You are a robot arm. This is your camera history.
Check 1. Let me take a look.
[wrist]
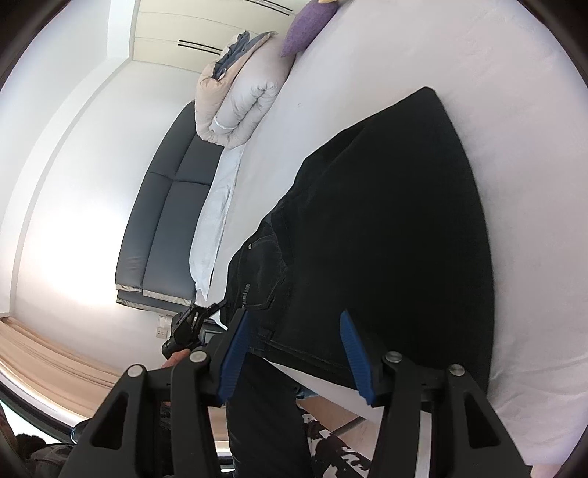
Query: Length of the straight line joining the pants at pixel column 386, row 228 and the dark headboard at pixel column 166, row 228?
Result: Approximately 1695 mm.
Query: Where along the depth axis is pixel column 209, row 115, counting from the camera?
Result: I'd say 1086 mm.
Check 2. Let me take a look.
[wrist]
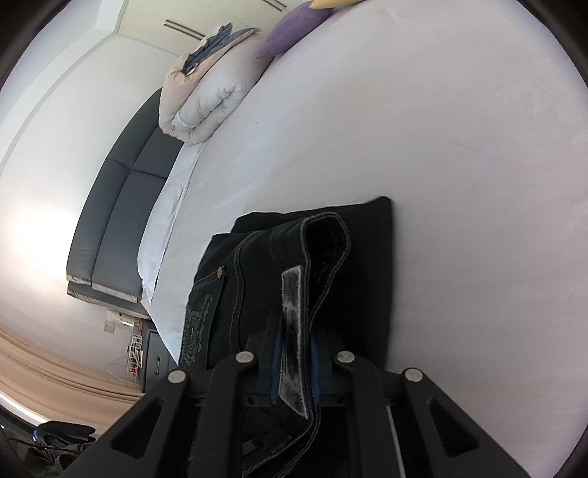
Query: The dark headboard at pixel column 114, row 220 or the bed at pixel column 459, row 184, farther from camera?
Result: The dark headboard sits farther back.
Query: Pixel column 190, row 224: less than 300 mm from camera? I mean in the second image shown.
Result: no
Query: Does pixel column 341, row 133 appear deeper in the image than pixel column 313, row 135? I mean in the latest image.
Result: no
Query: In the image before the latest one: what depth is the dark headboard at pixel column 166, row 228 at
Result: Maybe 1486 mm.
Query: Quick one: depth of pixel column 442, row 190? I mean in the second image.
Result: 114 mm from the camera.
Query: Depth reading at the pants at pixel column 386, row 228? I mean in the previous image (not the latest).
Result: Roughly 161 mm from the viewpoint.
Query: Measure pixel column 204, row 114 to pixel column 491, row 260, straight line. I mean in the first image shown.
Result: Around 1441 mm, point to point.
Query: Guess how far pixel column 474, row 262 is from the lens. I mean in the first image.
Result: Roughly 98 mm.
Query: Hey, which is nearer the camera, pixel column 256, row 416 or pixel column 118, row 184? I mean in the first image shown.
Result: Pixel column 256, row 416 is in front.
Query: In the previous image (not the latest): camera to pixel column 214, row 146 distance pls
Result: Approximately 1815 mm.
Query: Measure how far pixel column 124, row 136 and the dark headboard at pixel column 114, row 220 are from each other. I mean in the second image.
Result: approx 797 mm
